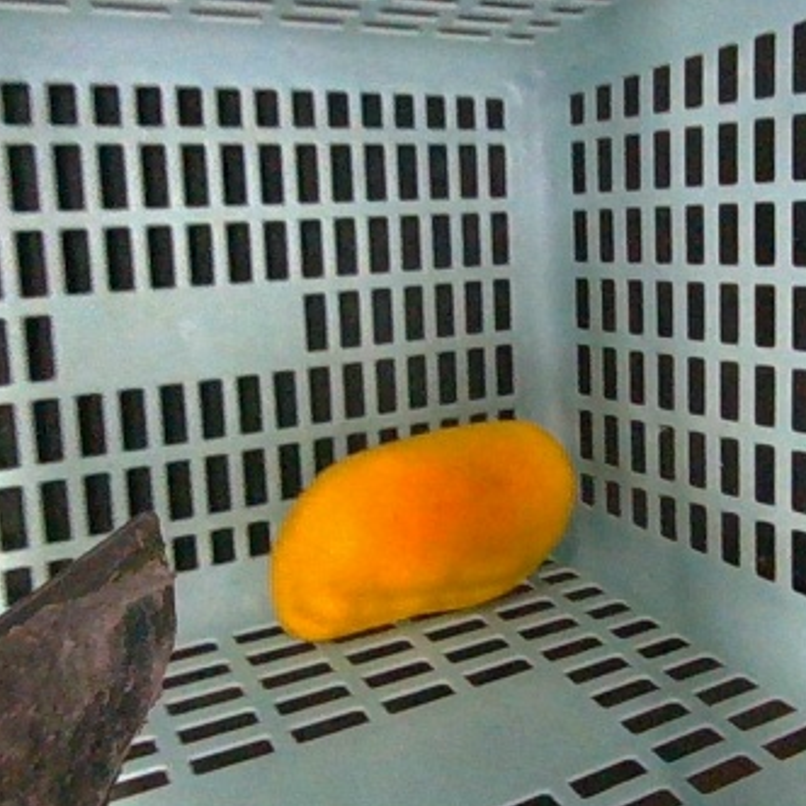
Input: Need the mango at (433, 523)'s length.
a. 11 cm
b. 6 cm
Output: a
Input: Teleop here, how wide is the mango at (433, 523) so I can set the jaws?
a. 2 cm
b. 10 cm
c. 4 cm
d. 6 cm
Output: d
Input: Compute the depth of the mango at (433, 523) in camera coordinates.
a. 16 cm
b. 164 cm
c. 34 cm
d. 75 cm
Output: c
